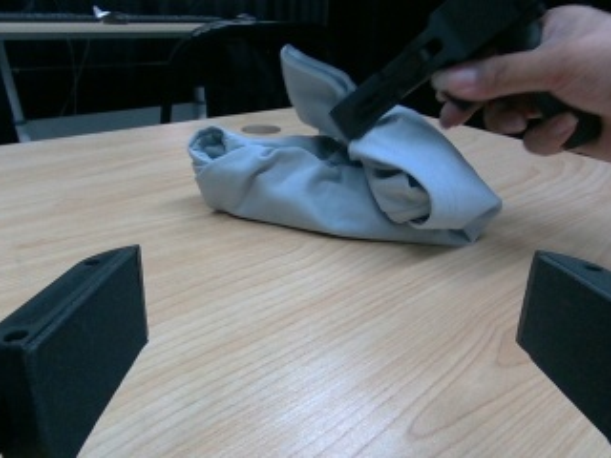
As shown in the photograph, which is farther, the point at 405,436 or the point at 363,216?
the point at 363,216

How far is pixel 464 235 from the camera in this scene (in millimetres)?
278

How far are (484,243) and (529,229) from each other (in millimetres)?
46

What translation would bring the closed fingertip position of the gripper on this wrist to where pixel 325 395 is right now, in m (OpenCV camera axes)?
(0.003, 0.059, 0.051)

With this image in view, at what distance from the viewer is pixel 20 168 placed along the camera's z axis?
37.2 cm

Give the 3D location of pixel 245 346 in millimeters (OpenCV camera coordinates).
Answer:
(-27, 53, 186)

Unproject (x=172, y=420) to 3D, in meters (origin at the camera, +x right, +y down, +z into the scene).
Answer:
(-0.049, 0.071, 0.151)

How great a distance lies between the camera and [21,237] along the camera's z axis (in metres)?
0.26

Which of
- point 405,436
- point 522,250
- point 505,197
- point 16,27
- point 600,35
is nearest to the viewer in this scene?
point 405,436

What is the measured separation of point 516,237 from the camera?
0.29 meters

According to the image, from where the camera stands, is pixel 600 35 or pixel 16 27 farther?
pixel 16 27

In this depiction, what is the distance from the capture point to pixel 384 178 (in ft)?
0.84

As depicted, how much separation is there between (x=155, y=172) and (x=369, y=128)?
8.27 inches

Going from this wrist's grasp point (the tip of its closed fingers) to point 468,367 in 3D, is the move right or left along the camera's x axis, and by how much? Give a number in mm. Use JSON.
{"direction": "right", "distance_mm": 65}

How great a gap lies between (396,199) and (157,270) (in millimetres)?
149

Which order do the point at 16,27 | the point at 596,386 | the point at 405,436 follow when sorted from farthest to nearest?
the point at 16,27 → the point at 405,436 → the point at 596,386

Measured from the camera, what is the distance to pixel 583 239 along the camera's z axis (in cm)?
29.0

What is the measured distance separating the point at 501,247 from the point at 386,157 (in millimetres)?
99

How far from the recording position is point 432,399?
165 mm

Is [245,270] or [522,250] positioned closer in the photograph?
[245,270]

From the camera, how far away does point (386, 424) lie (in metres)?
0.15

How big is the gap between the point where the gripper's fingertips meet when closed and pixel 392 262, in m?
0.15

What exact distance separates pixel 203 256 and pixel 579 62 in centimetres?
22.5

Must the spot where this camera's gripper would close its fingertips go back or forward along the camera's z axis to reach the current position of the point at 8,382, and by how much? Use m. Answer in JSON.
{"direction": "back", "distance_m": 0.060}

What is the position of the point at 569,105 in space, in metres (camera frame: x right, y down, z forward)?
(0.146, -0.068, 0.233)

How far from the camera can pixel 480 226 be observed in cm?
27.3

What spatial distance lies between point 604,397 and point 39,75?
6.571ft
